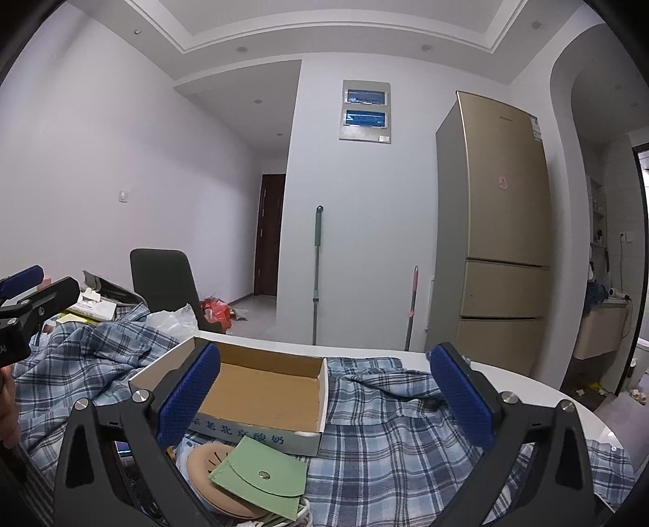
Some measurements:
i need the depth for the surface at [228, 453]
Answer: 16.4 centimetres
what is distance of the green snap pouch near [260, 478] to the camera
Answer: 14.3 centimetres
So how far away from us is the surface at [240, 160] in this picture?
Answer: 332.9 centimetres
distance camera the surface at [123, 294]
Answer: 51.6 centimetres
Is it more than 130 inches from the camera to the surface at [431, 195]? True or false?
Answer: false
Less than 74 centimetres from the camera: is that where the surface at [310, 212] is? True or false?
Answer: false
